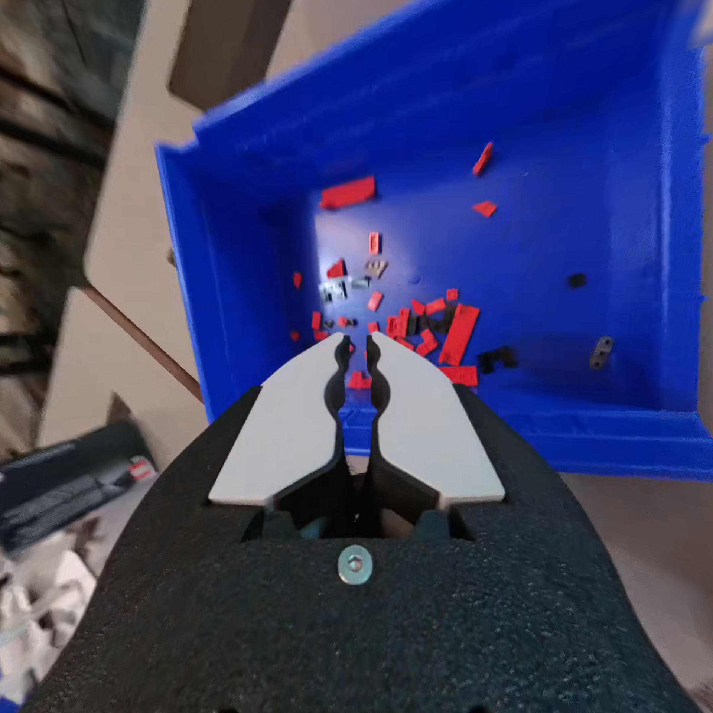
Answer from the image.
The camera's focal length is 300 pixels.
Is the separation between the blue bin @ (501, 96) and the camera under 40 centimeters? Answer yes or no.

yes

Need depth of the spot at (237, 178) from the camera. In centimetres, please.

Estimated at 23.5 centimeters.

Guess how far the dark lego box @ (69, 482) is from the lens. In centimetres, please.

Its depth is about 32.5 centimeters.

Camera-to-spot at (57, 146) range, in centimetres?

It's roughly 110.8 centimeters from the lens.

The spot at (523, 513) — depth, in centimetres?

Its depth is about 6.1 centimeters.

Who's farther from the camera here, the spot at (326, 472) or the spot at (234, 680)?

My answer is the spot at (326, 472).

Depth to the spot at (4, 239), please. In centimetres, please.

Somewhere near 187.1 centimeters.

